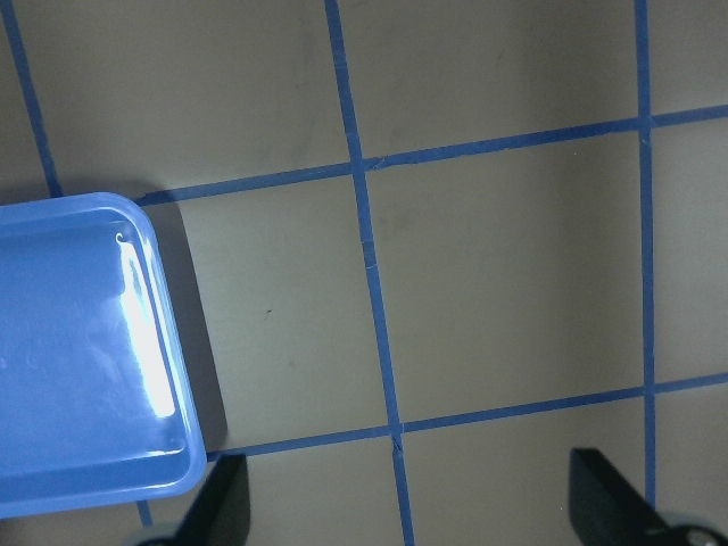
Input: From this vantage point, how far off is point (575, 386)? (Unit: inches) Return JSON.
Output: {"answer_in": 19.3}
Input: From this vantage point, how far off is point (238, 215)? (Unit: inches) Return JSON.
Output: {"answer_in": 17.3}
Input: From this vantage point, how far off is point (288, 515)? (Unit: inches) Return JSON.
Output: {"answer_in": 20.1}
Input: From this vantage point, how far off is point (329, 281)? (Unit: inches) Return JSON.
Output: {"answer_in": 18.0}
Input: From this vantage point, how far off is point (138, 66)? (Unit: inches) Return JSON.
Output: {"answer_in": 16.2}
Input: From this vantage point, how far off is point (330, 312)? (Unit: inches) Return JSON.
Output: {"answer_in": 18.2}
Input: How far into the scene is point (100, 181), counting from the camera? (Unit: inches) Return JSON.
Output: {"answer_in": 16.9}
